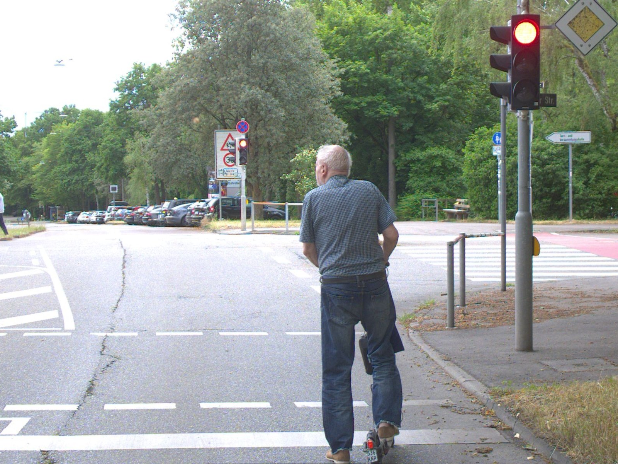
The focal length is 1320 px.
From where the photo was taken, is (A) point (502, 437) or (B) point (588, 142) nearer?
(A) point (502, 437)

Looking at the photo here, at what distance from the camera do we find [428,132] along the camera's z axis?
62.4m

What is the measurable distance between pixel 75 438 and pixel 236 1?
145ft

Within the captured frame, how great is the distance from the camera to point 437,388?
35.3ft

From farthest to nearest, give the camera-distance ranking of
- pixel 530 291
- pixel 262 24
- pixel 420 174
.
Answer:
pixel 420 174
pixel 262 24
pixel 530 291

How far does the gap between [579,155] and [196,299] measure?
91.1 feet

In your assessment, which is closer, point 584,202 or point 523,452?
point 523,452

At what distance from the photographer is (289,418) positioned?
30.4ft

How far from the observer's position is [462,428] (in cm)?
893

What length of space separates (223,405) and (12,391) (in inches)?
70.0

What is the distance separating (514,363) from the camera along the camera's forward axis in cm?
1189

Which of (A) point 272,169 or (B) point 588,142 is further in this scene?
(A) point 272,169

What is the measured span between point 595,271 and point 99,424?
16.8 metres

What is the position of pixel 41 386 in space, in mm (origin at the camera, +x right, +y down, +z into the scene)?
(-2147, 1232, 10599)

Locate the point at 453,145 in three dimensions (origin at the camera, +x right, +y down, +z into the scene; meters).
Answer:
(6.68, -3.97, 61.28)

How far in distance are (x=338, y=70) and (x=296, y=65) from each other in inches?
156

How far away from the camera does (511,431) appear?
28.7 feet

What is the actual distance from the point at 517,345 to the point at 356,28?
49.9m

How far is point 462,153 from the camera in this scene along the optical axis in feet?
198

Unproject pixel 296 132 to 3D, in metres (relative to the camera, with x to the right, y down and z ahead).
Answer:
(-0.54, -4.22, 56.74)

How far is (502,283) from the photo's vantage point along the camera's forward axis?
22.0 metres

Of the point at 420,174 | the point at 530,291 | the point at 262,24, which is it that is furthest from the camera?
the point at 420,174

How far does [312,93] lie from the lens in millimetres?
51564
